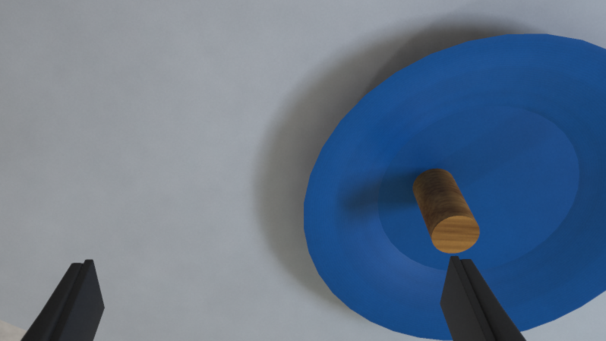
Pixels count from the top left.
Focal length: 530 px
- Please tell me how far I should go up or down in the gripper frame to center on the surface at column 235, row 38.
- up: 1.7cm
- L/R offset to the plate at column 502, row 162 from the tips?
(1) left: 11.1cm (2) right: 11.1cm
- (2) right: 11.1cm
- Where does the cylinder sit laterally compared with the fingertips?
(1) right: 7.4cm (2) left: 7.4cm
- (1) right: 7.4cm
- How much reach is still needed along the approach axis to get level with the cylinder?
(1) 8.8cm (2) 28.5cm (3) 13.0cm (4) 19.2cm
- (1) 8.8cm
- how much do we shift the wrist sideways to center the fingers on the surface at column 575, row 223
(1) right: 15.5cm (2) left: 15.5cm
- (1) right: 15.5cm
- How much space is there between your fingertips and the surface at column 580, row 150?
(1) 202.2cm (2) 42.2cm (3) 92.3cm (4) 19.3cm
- (4) 19.3cm
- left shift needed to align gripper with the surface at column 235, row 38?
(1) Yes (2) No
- (1) Yes
